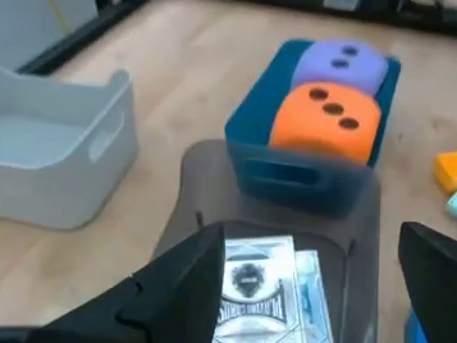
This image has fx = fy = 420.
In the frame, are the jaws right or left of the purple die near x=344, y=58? left
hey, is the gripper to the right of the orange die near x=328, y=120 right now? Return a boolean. false
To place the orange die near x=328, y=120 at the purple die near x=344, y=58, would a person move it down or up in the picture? up
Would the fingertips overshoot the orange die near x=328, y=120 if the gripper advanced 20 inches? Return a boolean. true
